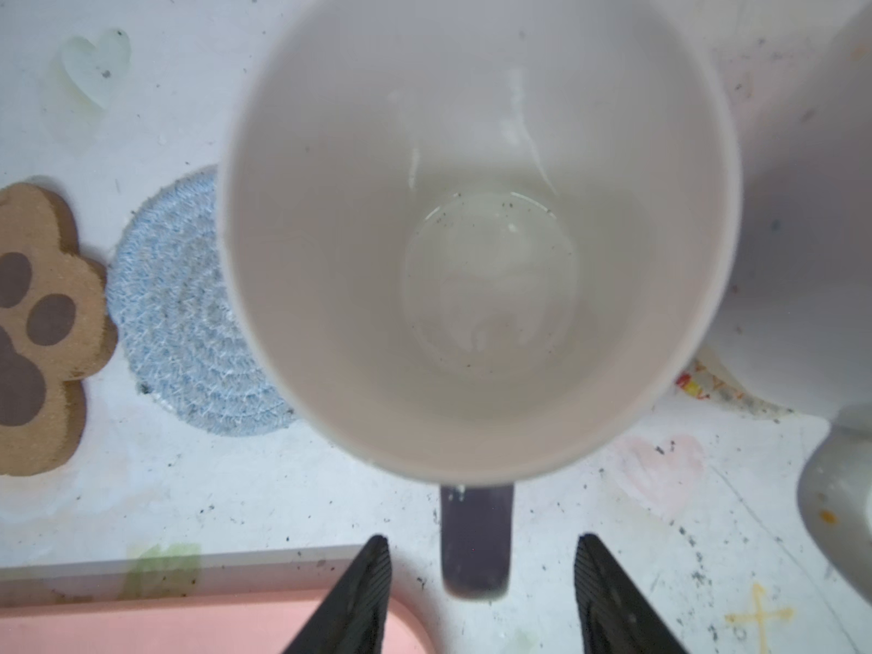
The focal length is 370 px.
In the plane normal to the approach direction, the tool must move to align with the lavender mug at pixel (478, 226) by 3 millimeters left and 63 millimeters up.
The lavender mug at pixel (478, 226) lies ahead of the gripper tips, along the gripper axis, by 78 millimeters.
